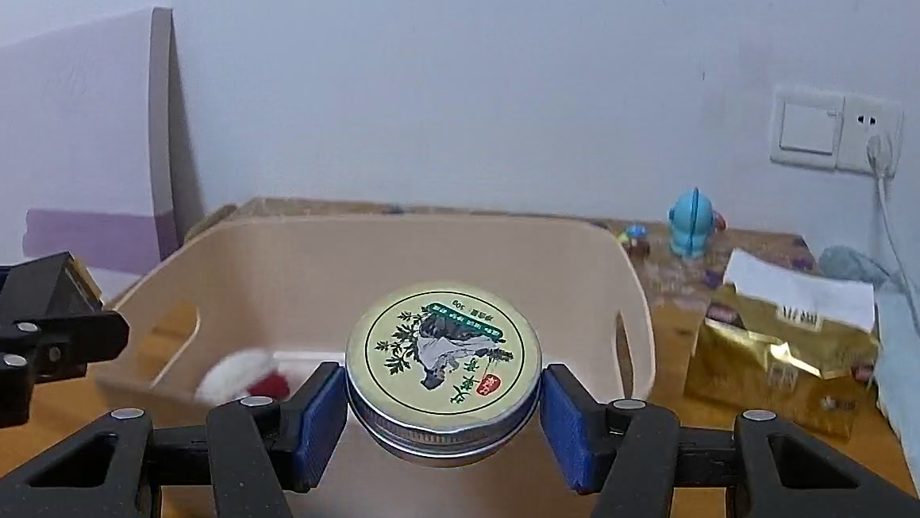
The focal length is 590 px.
Input: Would shoving the gold foil pack leftward bring it closer to the middle of the picture?
Output: yes
Input: If the gold foil pack had to be moved to sit on the centre marker, should it go left or right?
Output: left
